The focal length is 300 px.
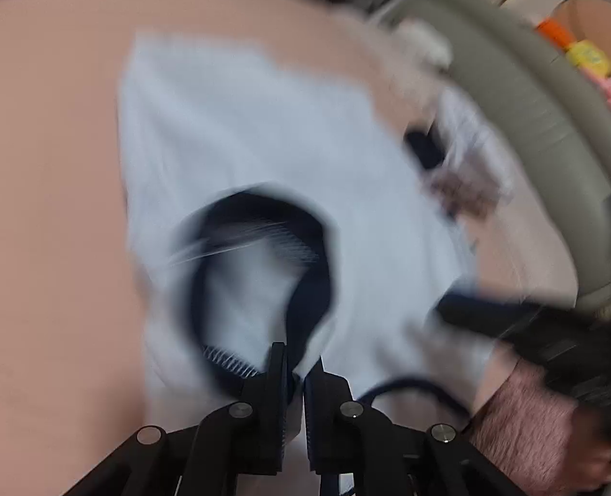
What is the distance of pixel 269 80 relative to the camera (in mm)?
328

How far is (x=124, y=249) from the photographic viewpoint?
149 mm

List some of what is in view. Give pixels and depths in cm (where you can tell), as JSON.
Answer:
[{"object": "T-shirt", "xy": [251, 139], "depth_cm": 25.1}, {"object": "collar", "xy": [319, 264]}]

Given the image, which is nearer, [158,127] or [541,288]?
[158,127]

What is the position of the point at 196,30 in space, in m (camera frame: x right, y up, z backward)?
(-0.150, 0.319, -0.325)

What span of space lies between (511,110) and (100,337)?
1.208 m

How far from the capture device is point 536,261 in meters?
0.500

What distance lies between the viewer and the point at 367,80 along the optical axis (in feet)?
1.805

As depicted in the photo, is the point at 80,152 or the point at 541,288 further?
the point at 541,288

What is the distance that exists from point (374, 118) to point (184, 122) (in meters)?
0.319

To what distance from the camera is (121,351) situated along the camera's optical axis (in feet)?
0.402

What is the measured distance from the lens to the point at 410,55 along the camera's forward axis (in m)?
0.939

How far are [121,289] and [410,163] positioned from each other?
1.345 ft

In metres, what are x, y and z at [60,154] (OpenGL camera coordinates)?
(-0.168, 0.070, -0.148)

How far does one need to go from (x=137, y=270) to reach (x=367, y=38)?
105.4 cm

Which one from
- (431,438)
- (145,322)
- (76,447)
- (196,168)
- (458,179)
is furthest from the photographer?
(458,179)

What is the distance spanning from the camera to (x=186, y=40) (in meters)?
0.297

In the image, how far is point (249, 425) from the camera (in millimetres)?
68
